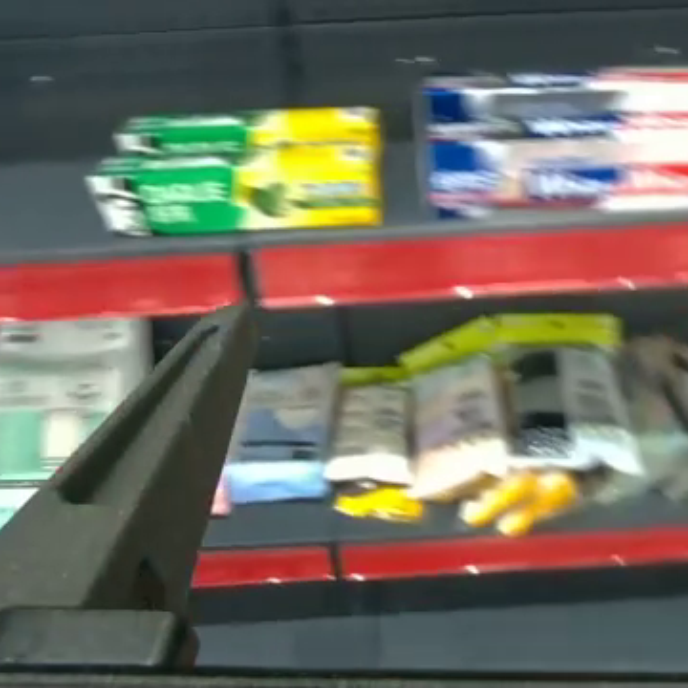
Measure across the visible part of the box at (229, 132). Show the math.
True size ≈ 19.7 cm
Endpoints: (115, 139), (376, 125)
Size in pixels = √((376 - 115)² + (139 - 125)²) = 261 px
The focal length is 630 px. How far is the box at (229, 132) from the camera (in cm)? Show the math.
Distance from the camera = focal length × true size / size in pixels = 630 × 19.7 / 261 = 47.6 cm
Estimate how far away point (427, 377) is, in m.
0.83
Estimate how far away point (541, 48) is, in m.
0.63
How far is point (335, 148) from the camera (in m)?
0.43
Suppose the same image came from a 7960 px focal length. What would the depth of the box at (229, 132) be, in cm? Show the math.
Distance from the camera = focal length × true size / size in pixels = 7960 × 19.7 / 261 = 600.8 cm
